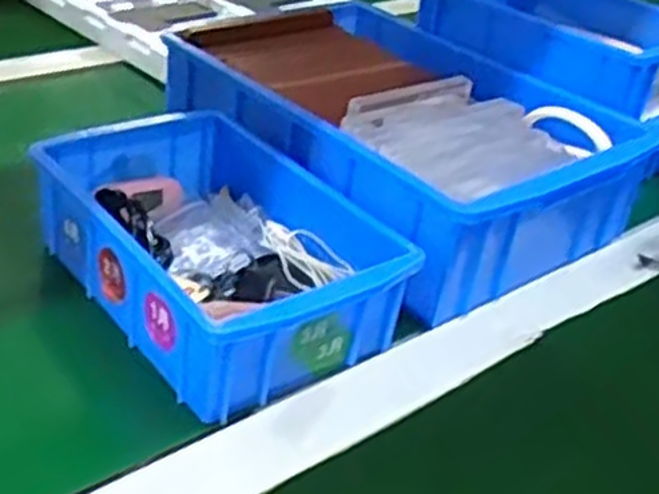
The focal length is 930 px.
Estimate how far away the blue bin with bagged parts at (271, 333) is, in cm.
51.3
